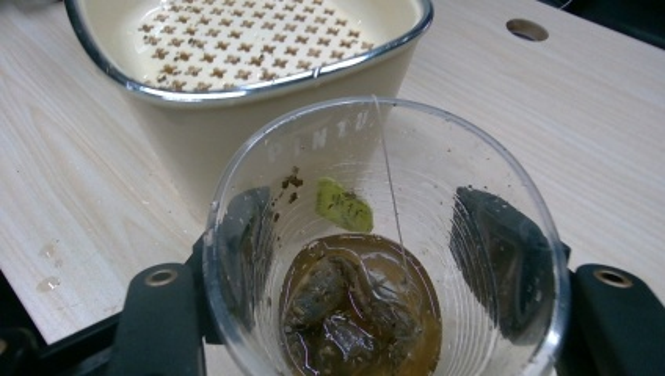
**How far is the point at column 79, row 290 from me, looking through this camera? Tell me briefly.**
Roughly 0.195 m.

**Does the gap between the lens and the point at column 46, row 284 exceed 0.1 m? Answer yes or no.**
Yes.

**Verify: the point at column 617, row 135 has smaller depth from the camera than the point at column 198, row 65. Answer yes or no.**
No.

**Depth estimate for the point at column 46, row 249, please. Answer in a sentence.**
I'd say 0.208 m.

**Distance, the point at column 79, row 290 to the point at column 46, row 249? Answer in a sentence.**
The distance is about 0.038 m.

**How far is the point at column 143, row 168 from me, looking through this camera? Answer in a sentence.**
I'd say 0.247 m.

